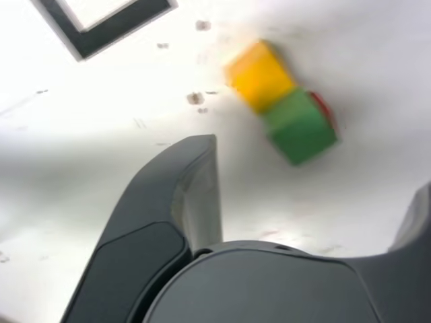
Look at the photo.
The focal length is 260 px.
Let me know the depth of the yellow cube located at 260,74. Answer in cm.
20.5

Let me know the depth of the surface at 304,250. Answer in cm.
40.4

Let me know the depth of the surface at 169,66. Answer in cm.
24.0

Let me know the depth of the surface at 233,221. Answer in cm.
36.2

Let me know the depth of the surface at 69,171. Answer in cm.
30.7

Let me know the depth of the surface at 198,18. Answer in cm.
21.8

